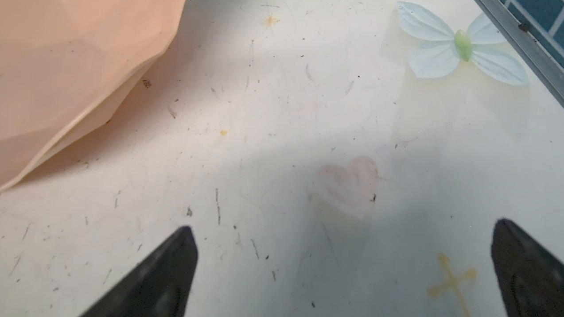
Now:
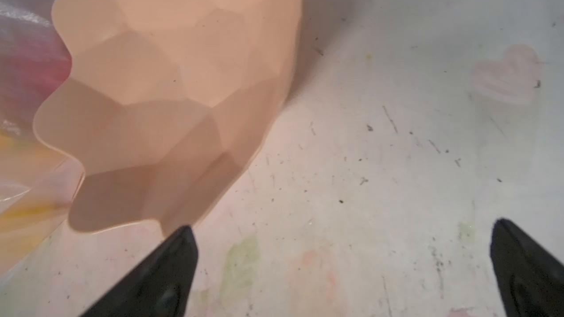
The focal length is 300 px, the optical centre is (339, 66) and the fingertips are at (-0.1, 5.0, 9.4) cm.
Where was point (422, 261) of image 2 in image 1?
out of view
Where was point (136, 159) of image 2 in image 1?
out of view
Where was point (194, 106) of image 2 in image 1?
out of view
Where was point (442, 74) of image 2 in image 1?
[290, 168]
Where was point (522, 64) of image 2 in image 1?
[364, 176]
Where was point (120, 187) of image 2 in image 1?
out of view
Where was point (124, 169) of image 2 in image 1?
out of view
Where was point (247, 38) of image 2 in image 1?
[96, 77]
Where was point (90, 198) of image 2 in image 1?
out of view
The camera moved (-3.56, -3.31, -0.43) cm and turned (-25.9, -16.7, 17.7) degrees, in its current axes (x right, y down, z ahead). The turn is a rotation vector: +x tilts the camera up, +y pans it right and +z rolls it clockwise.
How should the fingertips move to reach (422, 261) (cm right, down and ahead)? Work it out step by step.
Same point in image 1: out of view, so can't triangulate
Estimated depth ≈ 17.5 cm
Right of the camera ≈ 4.8 cm
Down from the camera ≈ 10.7 cm
Offset = (right, down, depth) - fingertips = (4.8, 10.7, 17.5) - (-0.1, 5.0, 9.4) = (4.9, 5.7, 8.1) cm
Between the fingers? no
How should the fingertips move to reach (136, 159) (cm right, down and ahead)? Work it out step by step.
Same point in image 1: out of view, so can't triangulate
Estimated depth ≈ 24.4 cm
Right of the camera ≈ -16.6 cm
Down from the camera ≈ 7.1 cm
Offset = (right, down, depth) - fingertips = (-16.6, 7.1, 24.4) - (-0.1, 5.0, 9.4) = (-16.5, 2.1, 15.0) cm
Between the fingers? no
